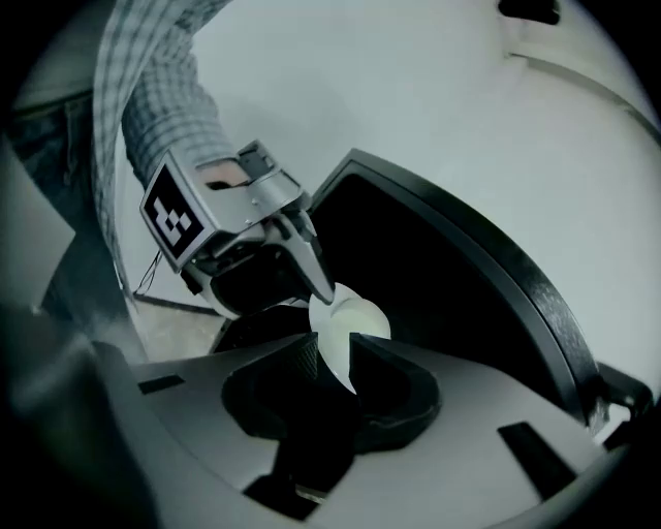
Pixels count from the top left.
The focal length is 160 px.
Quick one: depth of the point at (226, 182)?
Approximately 0.087 m.
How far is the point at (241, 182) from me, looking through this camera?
Approximately 0.097 m.
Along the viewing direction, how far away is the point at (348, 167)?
Approximately 0.180 m.
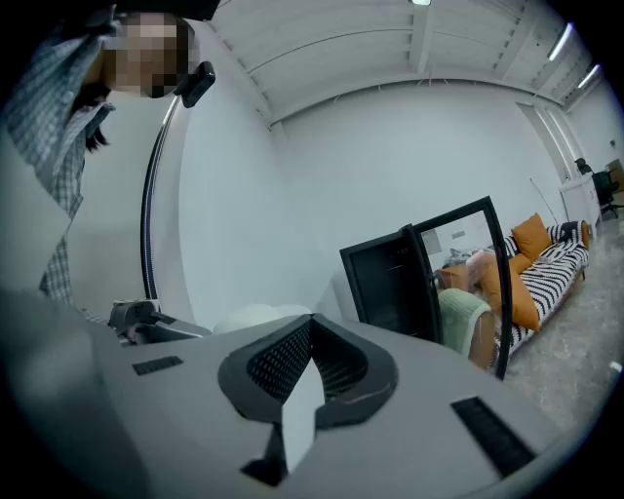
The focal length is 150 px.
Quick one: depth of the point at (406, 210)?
Approximately 1.077 m.
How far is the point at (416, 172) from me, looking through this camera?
Approximately 1.056 m.
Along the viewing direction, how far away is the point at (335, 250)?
Approximately 1.220 m.
